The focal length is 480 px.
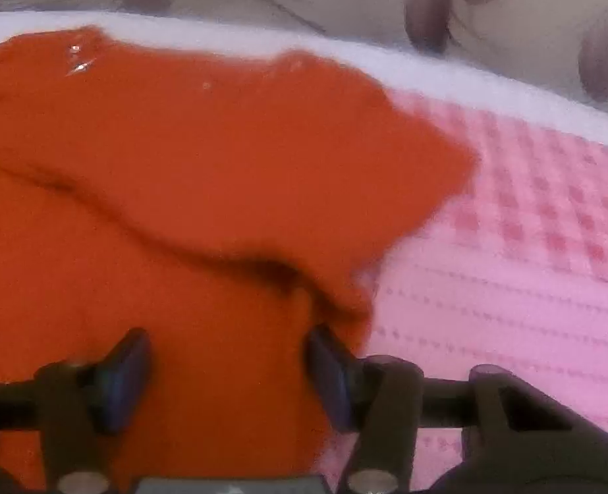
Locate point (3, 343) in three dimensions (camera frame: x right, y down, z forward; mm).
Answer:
(-104, 36, 148)

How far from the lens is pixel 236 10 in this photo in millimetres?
421

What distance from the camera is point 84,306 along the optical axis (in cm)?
16.6

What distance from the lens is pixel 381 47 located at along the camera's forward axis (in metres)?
0.398

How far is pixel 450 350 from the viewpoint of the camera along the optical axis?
6.79 inches

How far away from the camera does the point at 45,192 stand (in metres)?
0.208

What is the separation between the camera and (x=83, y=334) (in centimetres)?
15.7

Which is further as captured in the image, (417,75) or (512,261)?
(417,75)

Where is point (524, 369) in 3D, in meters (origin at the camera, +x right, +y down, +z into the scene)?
(0.084, 0.046, 0.169)

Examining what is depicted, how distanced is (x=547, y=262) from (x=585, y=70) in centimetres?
26.6

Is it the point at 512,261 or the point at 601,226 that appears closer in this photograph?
the point at 512,261

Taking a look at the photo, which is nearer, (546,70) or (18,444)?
(18,444)

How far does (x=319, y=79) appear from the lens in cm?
31.1

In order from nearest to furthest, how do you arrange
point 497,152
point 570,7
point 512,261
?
point 512,261
point 497,152
point 570,7

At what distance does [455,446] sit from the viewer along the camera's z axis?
0.439 ft

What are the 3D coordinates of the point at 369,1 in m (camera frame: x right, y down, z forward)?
(0.063, -0.210, 0.388)

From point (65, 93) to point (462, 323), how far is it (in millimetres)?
275

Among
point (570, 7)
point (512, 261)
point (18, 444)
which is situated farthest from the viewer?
point (570, 7)

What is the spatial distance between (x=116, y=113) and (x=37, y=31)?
9.35 inches

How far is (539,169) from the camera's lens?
28.0cm

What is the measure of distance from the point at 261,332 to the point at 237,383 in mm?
21

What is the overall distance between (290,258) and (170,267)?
46mm

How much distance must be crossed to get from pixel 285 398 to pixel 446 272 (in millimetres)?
92
